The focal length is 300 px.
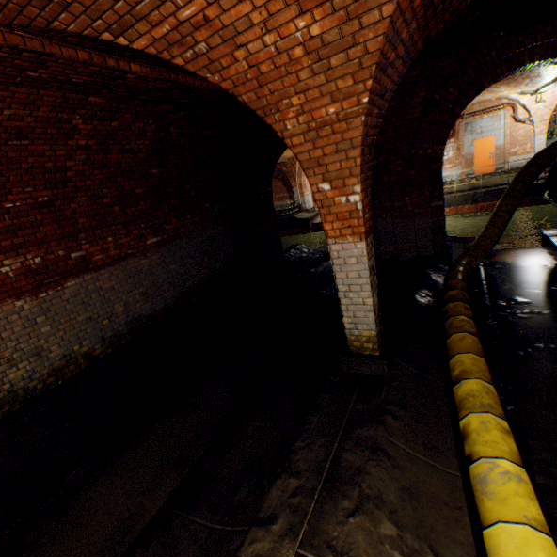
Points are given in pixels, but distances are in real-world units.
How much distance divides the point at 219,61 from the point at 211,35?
228 millimetres

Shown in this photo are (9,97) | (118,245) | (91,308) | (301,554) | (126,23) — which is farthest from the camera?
(118,245)

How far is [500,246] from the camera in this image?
17711mm

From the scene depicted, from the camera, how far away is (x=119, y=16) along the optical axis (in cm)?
244

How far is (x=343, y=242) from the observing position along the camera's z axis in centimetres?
363

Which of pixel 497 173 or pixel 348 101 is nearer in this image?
pixel 348 101

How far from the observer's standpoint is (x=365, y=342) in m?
4.02

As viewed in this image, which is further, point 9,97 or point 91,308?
point 91,308

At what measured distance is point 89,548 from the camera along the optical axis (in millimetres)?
3163

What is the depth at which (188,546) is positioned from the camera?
9.17 feet

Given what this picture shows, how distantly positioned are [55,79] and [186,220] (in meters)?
4.40

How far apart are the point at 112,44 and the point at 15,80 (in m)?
1.22

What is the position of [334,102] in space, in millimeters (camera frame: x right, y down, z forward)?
(532, -1677, 2840)

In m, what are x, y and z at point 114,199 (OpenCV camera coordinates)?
(-3.22, -1.55, 5.89)

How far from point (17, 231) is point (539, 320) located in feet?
28.2

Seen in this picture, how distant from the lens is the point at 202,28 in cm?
251

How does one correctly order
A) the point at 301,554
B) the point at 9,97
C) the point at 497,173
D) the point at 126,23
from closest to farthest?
the point at 301,554
the point at 126,23
the point at 9,97
the point at 497,173

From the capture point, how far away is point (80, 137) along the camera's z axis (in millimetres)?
4697

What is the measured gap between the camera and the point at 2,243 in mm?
4500

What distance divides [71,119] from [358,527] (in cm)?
593

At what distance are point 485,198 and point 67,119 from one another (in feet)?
64.8

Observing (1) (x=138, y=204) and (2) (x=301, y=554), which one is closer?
(2) (x=301, y=554)

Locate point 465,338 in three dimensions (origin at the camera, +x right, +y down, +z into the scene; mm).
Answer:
(2415, 768, 3898)
